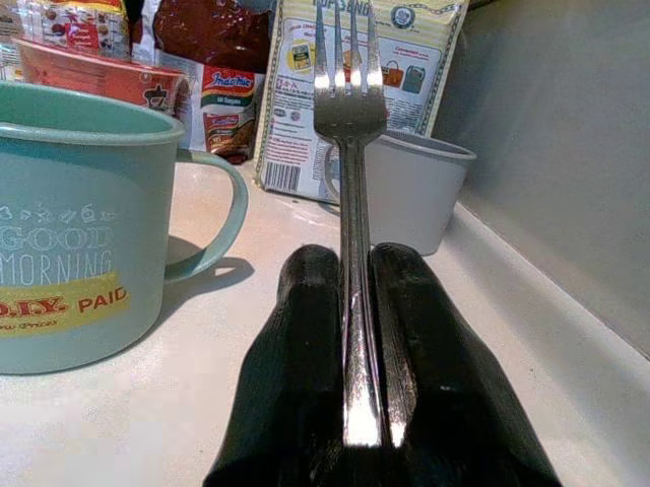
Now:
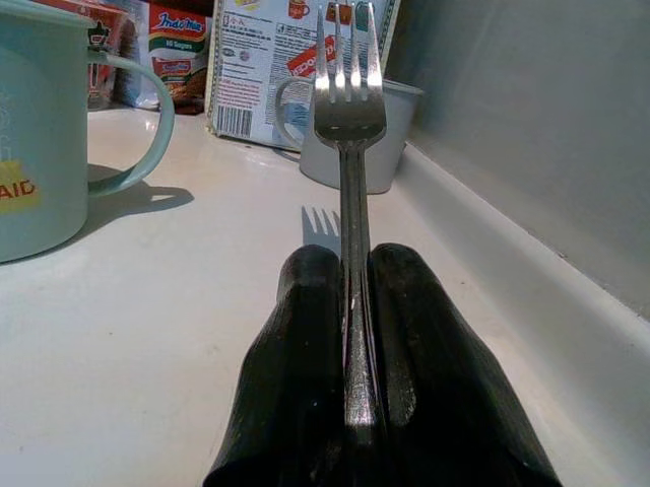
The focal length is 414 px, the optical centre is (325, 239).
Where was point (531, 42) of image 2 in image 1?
[598, 124]
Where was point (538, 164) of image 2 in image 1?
[611, 254]
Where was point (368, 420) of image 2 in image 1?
moved
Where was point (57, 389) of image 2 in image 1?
out of view
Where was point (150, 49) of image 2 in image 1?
[202, 105]
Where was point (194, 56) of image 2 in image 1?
[242, 110]
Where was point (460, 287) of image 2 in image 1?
[528, 376]
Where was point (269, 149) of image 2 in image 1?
[315, 203]
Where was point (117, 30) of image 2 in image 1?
[173, 91]
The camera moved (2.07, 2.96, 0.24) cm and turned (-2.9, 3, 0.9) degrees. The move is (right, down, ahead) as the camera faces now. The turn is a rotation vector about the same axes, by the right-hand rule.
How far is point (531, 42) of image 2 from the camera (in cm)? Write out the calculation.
In image 1: (598, 124)
Lens distortion: small
Corrected for the turn = (598, 124) rotated by (2.9, -3, -0.9) degrees = (570, 101)
Disparity in y = 101 − 42 = 59 px
Pixels from centre = 101 − 239 = -138 px
Depth = (focal length × move down − pixels from centre × move ahead) ÷ disparity = (414 × 2.96 − (-138) × 0.24) ÷ 59 = (1225.44 − (-33.12)) ÷ 59 = 1258.56 ÷ 59 = 21.3 cm
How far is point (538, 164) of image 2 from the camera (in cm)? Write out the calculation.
In image 1: (611, 254)
Lens distortion: small
Corrected for the turn = (611, 254) rotated by (2.9, -3, -0.9) degrees = (580, 229)
Disparity in y = 229 − 164 = 65 px
Pixels from centre = 229 − 239 = -10 px
Depth = (focal length × move down − pixels from centre × move ahead) ÷ disparity = (414 × 2.96 − (-10) × 0.24) ÷ 65 = (1225.44 − (-2.4)) ÷ 65 = 1227.84 ÷ 65 = 18.9 cm
